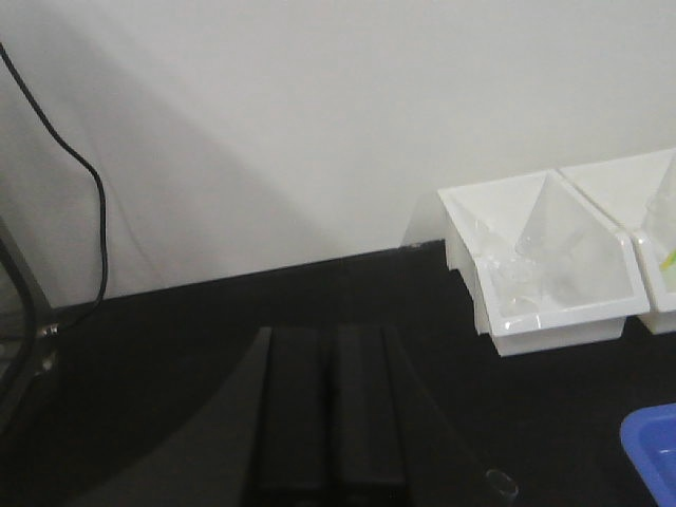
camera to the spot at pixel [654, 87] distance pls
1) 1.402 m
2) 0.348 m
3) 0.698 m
3
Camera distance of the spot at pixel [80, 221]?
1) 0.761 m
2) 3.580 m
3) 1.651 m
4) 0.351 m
1
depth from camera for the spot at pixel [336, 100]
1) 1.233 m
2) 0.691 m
2
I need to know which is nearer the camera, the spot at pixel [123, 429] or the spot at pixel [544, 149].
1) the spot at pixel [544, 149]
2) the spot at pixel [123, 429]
2
